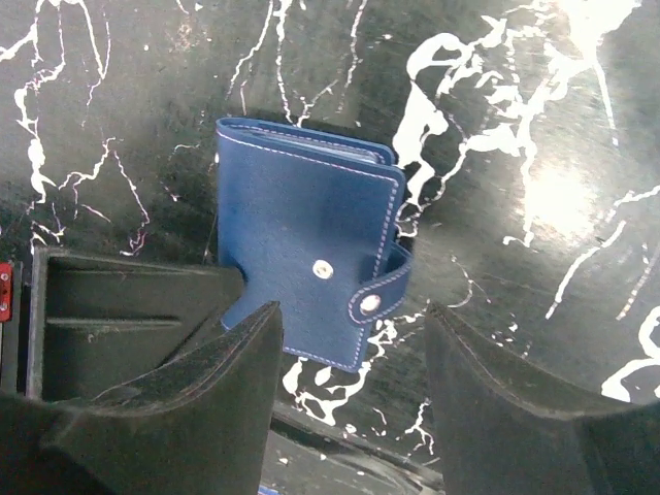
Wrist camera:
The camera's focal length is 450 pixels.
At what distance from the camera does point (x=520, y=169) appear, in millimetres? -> 171 millimetres.
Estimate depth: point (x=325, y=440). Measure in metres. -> 0.283 metres.
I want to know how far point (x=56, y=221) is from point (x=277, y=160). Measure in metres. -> 0.145 metres.
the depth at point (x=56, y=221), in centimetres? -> 24.5 centimetres.
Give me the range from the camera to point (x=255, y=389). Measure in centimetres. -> 11.2 centimetres.
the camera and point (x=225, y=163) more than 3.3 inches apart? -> Yep.
